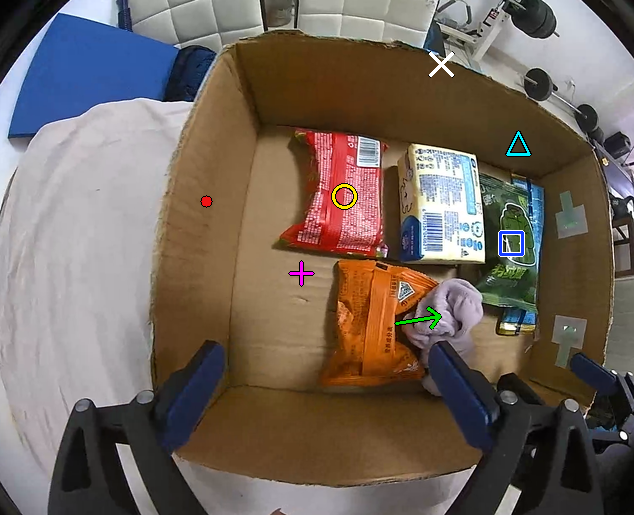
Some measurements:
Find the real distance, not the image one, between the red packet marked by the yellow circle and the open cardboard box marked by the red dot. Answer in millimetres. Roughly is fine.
around 97 millimetres
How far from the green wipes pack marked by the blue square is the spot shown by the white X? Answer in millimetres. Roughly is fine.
around 150 millimetres
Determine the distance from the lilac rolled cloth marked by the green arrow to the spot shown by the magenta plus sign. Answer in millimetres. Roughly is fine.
around 112 millimetres
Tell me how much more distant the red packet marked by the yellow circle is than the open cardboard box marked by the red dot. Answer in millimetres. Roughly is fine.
around 41 millimetres
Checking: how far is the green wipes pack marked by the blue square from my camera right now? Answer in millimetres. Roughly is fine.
around 167 millimetres
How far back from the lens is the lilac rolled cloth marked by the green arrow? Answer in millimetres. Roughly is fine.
around 157 millimetres
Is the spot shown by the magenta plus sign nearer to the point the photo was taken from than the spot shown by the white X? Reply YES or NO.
NO
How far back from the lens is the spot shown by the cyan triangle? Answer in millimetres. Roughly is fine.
around 172 millimetres
